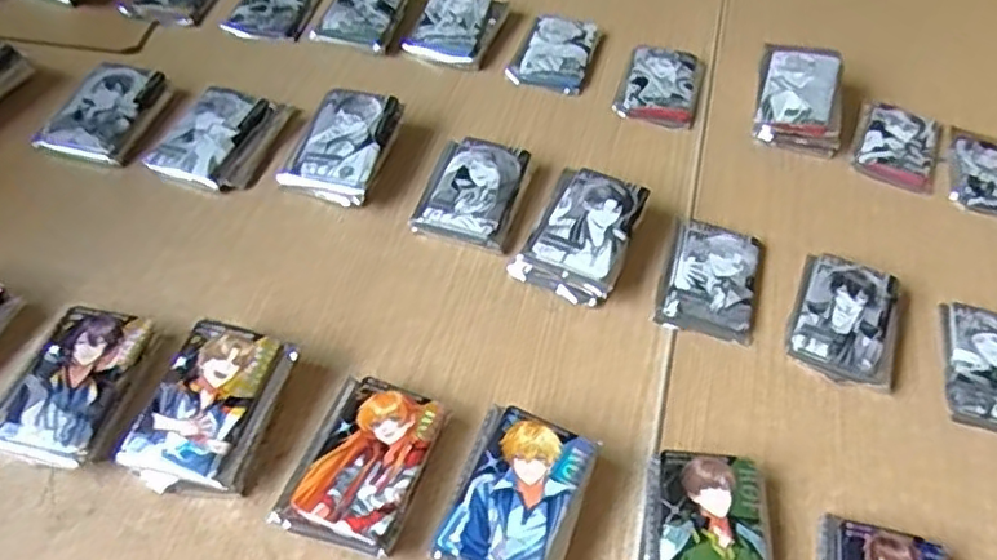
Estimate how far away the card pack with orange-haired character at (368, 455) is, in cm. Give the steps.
Opposite edges: (389, 382), (324, 542)
True size: about 9.5 cm
Size in the image = sqrt((389 - 324)^2 + (542 - 382)^2) = 173 px
Focal length: about 780 px
Depth = focal length * true size / size in the image = 780 * 9.5 / 173 = 42.8 cm
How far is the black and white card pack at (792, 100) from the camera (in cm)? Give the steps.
Opposite edges: (797, 46), (797, 150)
True size: about 8.5 cm
Size in the image = 150 - 46 = 104 px
Depth = focal length * true size / size in the image = 780 * 8.5 / 104 = 63.8 cm
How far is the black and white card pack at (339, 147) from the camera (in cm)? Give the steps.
Opposite edges: (370, 92), (318, 198)
True size: about 8.6 cm
Size in the image = sqrt((370 - 318)^2 + (198 - 92)^2) = 118 px
Depth = focal length * true size / size in the image = 780 * 8.6 / 118 = 56.8 cm
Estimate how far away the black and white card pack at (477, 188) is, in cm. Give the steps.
Opposite edges: (483, 139), (458, 241)
True size: about 7.6 cm
Size in the image = sqrt((483 - 458)^2 + (241 - 139)^2) = 105 px
Depth = focal length * true size / size in the image = 780 * 7.6 / 105 = 56.5 cm
